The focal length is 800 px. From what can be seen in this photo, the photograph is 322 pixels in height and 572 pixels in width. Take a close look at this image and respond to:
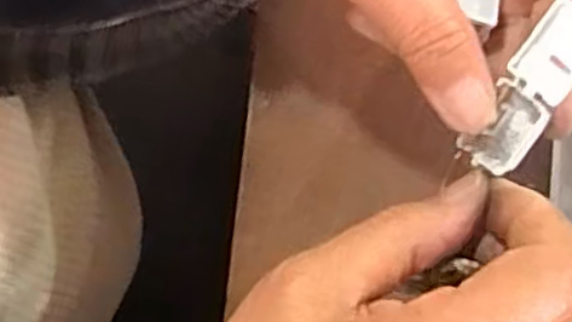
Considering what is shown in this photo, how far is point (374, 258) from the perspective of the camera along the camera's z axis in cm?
22.4

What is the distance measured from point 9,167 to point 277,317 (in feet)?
0.541

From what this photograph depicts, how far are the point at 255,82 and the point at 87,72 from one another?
0.265 ft

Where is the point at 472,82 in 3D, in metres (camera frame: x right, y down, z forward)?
(0.056, -0.023, 0.235)

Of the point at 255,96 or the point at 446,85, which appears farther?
the point at 255,96

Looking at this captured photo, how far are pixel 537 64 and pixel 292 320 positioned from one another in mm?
104

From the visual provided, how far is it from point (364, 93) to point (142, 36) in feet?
0.412

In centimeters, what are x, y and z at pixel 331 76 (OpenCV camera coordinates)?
(1.9, -3.4, 31.8)

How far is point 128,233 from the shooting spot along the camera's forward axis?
43.4 cm

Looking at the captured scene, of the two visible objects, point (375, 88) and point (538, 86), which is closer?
point (538, 86)

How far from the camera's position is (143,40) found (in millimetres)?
387

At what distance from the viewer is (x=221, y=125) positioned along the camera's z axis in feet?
1.565

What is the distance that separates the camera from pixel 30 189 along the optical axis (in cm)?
34.3

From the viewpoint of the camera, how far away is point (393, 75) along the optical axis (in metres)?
0.315

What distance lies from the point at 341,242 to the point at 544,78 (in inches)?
3.08

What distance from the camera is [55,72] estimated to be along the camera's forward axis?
13.05 inches

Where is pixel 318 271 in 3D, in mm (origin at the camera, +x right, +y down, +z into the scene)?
(9, 31, 223)

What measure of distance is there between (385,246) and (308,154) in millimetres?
96

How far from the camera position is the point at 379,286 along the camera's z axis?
8.70 inches

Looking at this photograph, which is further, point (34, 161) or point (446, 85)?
point (34, 161)

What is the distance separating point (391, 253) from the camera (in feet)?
0.740
